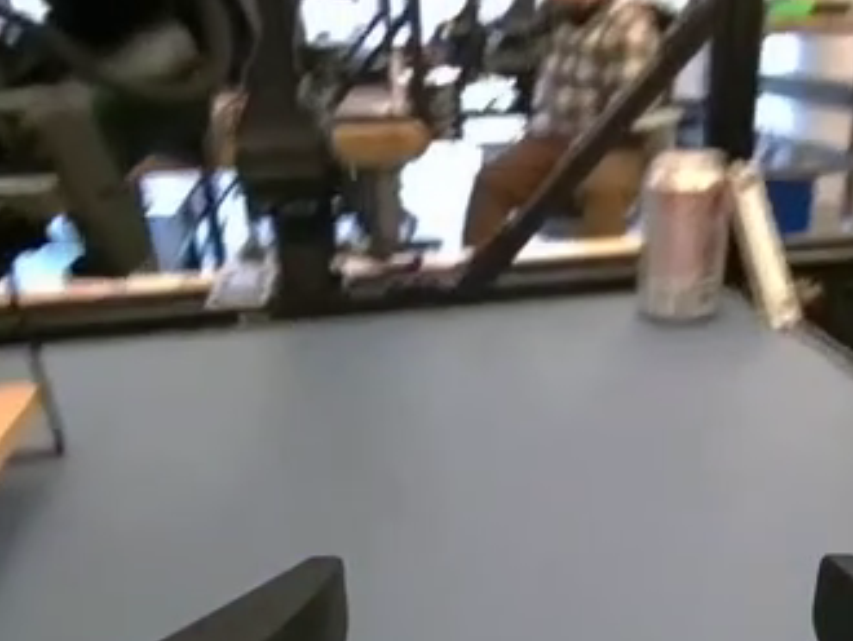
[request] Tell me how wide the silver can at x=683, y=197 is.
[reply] Something like 6.4 centimetres.
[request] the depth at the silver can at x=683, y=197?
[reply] The depth is 63.1 centimetres.
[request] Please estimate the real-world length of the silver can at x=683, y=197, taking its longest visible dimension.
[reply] It comes to about 12.8 centimetres.
